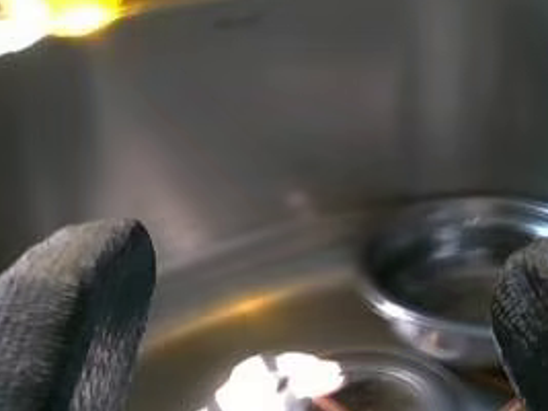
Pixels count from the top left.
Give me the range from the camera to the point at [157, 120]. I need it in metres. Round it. 0.51 metres
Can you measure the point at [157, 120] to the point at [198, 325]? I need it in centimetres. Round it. 13 centimetres
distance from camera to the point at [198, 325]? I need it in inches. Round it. 21 inches
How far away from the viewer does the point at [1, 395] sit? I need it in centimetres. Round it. 6 centimetres
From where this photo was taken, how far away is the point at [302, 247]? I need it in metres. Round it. 0.57 metres
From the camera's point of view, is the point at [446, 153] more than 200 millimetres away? yes
